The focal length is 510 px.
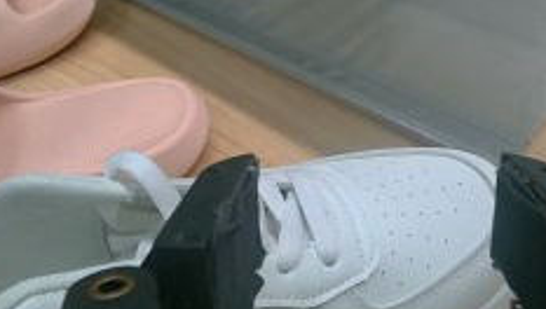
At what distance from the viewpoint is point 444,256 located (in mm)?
176

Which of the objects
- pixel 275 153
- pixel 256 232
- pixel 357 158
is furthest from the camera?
pixel 275 153

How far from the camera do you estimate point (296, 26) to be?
15.69 inches

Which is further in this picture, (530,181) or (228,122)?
(228,122)

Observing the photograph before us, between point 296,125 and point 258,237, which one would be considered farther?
point 296,125

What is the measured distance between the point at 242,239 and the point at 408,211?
0.368ft

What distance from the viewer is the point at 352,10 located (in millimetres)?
405

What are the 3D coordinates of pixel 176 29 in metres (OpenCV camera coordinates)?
(-0.075, -0.100, 0.421)

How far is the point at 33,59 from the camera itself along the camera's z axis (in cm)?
40.1

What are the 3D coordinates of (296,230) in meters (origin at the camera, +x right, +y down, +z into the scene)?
(0.008, 0.026, 0.172)

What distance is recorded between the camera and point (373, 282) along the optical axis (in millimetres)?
167

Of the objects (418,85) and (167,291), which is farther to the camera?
(418,85)

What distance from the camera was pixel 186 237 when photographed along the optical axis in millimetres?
75

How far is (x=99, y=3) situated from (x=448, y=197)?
1.254 ft

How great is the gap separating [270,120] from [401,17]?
147 mm

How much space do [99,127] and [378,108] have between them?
16.4 cm

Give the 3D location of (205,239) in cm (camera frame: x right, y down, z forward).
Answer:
(-0.9, 1.2, 7.4)

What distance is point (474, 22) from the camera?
0.374 m

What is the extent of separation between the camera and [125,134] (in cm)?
29.2

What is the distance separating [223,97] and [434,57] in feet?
0.489

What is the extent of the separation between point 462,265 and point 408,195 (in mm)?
33

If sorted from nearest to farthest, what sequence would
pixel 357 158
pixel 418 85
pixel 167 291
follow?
1. pixel 167 291
2. pixel 357 158
3. pixel 418 85

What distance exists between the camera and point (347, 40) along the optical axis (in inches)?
14.81
